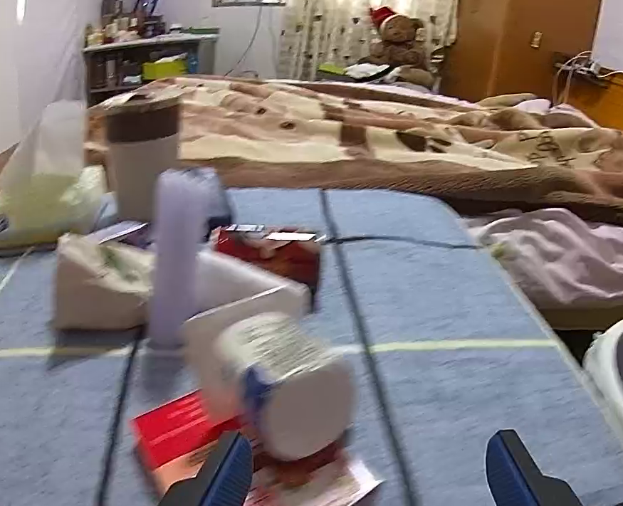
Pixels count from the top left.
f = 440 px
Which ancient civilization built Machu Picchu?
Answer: The Inca built Machu Picchu in the 15th century.
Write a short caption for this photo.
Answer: A cluttered blue tabletop in a bedroom, with a teddy bear watching from the background.
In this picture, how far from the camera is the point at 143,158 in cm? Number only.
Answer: 41.1
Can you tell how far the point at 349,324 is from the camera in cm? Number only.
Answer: 31.3
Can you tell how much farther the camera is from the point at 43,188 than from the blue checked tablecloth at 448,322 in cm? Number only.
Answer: 6.9
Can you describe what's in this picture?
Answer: A blue-covered table holds a white bottle tipped on its side, a pale purple upright object, a tall cup-like container and some packages, with a bed and a teddy bear in a red hat behind it.
